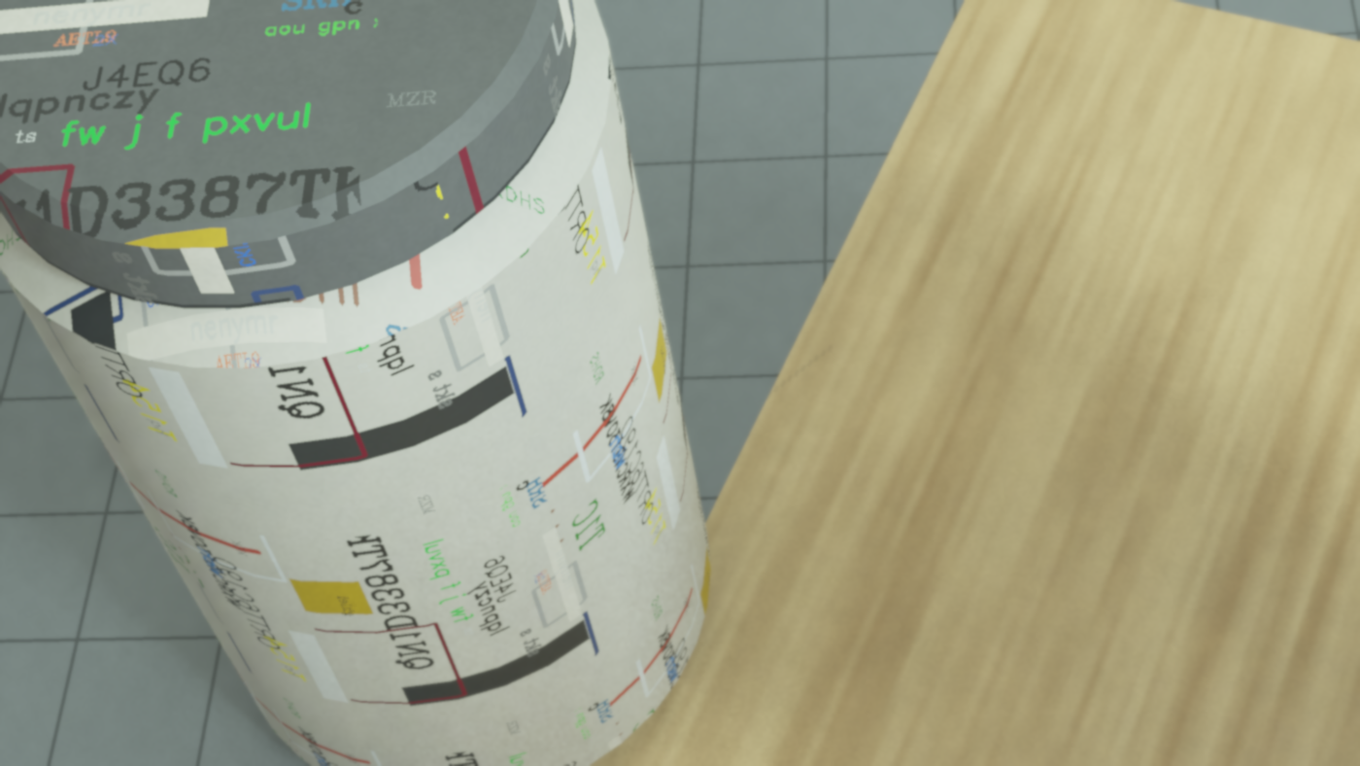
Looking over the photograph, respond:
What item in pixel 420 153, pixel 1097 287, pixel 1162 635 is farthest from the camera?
pixel 1097 287

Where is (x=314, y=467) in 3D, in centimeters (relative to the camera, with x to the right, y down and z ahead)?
(-4.5, 1.0, 27.2)

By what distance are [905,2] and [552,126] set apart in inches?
7.93

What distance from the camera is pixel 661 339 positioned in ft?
1.037

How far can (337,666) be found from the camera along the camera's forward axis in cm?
31.6

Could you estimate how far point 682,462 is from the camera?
1.108 feet

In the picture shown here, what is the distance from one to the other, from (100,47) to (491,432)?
0.217ft

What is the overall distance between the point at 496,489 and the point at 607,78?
0.055 meters

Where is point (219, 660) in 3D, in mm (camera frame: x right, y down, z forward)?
(-79, 48, 380)

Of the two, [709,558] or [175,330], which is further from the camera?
[709,558]

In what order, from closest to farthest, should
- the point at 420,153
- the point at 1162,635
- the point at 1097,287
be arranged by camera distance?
1. the point at 420,153
2. the point at 1162,635
3. the point at 1097,287

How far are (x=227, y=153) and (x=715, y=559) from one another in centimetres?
15.4

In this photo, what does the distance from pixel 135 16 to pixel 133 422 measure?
0.050 meters

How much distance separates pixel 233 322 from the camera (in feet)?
0.835

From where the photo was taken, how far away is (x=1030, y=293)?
405 mm

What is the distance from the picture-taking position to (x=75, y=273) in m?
0.255

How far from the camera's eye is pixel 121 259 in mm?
247

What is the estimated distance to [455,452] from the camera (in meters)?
0.277

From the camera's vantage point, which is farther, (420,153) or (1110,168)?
(1110,168)

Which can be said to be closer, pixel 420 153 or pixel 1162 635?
pixel 420 153

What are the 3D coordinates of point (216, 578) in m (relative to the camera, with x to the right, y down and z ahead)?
(-0.064, 0.027, 0.307)

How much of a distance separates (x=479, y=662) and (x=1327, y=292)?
175 mm

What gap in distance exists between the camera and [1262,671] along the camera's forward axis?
35.6 centimetres
